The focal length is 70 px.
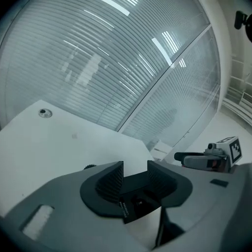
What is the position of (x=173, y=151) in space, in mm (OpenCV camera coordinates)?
(952, 527, 1263)

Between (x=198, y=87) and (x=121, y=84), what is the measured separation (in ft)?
2.882

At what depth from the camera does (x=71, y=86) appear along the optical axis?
0.318 meters

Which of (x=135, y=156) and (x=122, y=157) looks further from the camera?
(x=135, y=156)

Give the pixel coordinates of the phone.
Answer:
[135, 195]

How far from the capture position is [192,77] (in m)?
0.466

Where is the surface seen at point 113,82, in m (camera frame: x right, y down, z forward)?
(-0.076, -0.241, 0.379)

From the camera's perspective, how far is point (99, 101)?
1.364 feet

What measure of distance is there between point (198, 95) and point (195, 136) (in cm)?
125.6

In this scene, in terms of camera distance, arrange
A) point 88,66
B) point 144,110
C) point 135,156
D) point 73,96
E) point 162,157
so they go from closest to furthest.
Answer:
point 88,66 → point 73,96 → point 135,156 → point 144,110 → point 162,157

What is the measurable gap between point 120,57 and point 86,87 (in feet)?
0.785

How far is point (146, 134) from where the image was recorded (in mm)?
714

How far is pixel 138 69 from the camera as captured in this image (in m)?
0.370

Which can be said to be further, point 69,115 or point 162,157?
point 162,157

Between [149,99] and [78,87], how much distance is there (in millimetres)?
455

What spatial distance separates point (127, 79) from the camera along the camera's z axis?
392 mm

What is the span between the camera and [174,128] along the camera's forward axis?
0.817 meters

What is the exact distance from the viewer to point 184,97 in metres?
0.579
